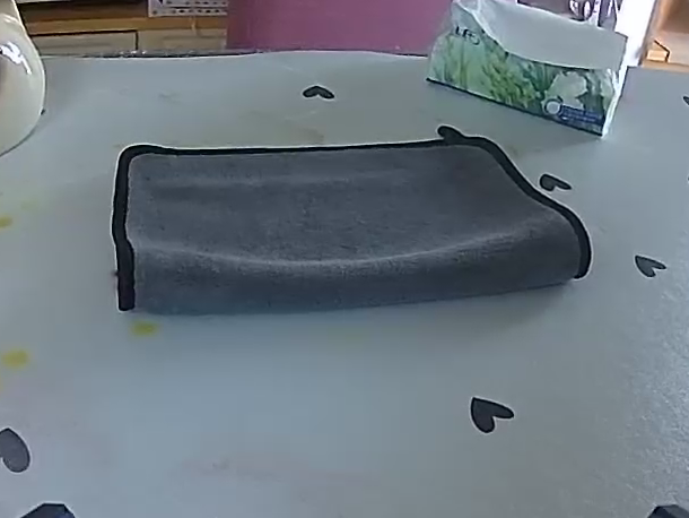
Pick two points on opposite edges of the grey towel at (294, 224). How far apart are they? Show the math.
Physical span ≈ 29.2 cm
Opposite edges: (113, 232), (571, 212)
Span in pixels = √((571 - 113)² + (232 - 212)²) = 458 px
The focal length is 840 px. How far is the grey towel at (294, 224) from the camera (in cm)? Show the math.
Depth = focal length · physical span / span in pixels = 840 · 29.2 / 458 = 53.6 cm
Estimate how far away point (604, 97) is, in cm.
71.1
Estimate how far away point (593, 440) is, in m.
0.44
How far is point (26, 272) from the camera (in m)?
0.48
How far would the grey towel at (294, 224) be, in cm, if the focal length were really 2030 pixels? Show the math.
Depth = focal length · physical span / span in pixels = 2030 · 29.2 / 458 = 129.4 cm
